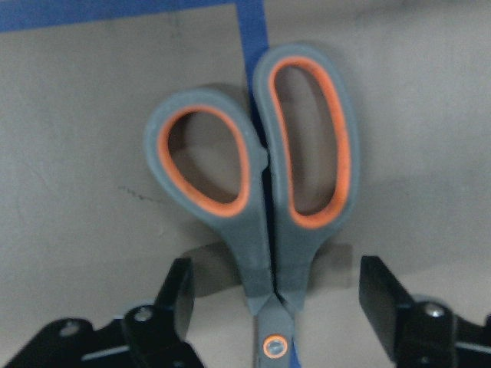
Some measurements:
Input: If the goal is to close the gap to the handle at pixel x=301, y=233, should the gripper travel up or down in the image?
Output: up
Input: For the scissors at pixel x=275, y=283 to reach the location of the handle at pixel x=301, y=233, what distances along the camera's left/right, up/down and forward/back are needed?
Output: 0.4 inches right, 0.9 inches up, 0.4 inches back
